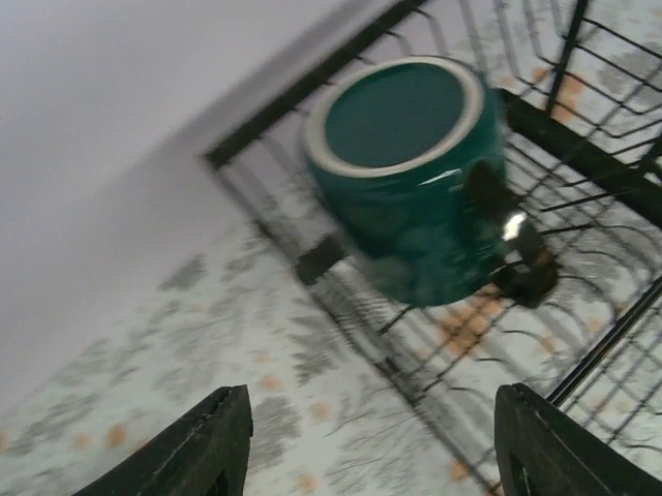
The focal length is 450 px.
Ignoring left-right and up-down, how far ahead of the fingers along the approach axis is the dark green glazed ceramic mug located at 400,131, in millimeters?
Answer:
102 mm.
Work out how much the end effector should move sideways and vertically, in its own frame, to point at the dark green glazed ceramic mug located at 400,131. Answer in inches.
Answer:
Right by 0.5 in; up by 1.5 in.
